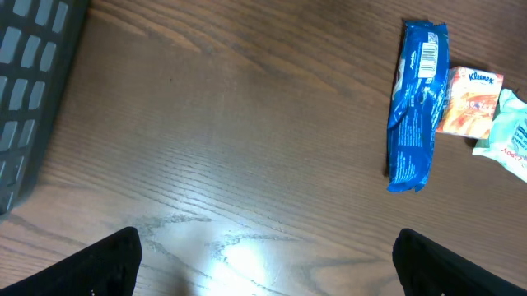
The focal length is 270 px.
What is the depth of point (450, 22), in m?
0.311
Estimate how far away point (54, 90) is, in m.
0.265
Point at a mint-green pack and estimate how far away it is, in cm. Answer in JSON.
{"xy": [504, 147], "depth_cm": 29.8}
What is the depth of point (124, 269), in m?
0.089
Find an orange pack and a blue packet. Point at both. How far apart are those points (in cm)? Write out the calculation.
Orange pack: at (474, 85), depth ≈ 28.9 cm
Blue packet: at (420, 102), depth ≈ 29.6 cm
Difference across the image ≈ 5.9 cm
Depth difference = 29.6 - 28.9 = 0.7 cm
Distance = √(difference across the image² + depth difference²) = √(5.9² + 0.7²) = 5.9 cm
